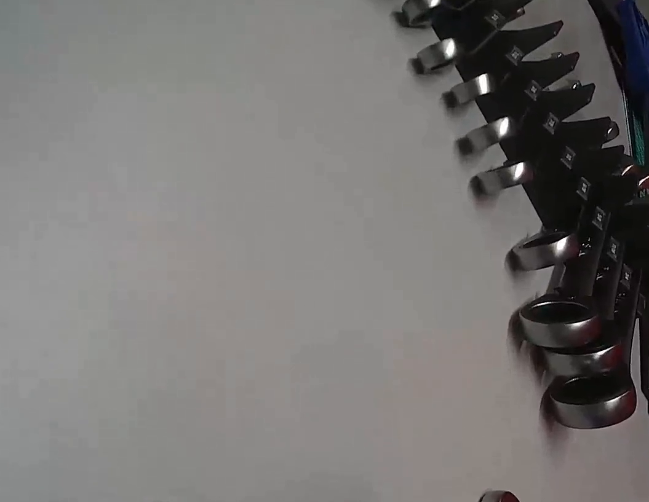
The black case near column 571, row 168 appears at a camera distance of 29.6 cm.
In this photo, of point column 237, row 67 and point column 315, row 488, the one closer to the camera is point column 315, row 488.
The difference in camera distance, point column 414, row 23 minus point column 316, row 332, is 10.5 cm.
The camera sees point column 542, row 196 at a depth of 30.0 cm.
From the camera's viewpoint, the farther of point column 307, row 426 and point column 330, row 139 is point column 330, row 139.
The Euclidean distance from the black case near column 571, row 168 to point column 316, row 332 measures 19.5 cm.
